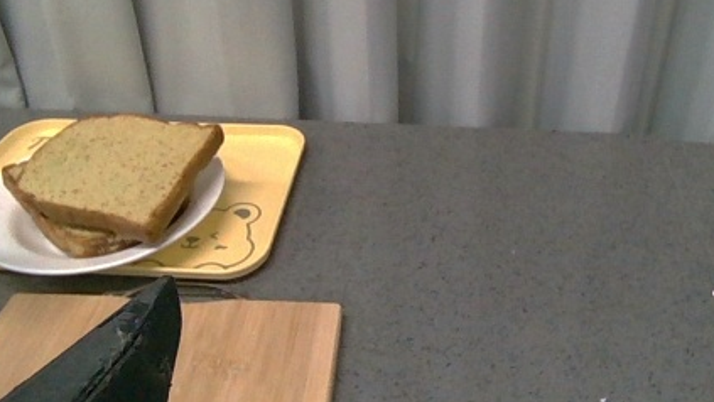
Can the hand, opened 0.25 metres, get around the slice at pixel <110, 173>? yes
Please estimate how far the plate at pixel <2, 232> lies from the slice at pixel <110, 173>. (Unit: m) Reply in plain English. Straight-line distance, the plate at pixel <2, 232> to the slice at pixel <110, 173>: 0.099 metres.
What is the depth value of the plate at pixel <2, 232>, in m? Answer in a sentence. The distance from the camera to the plate at pixel <2, 232> comes out to 0.521 metres.
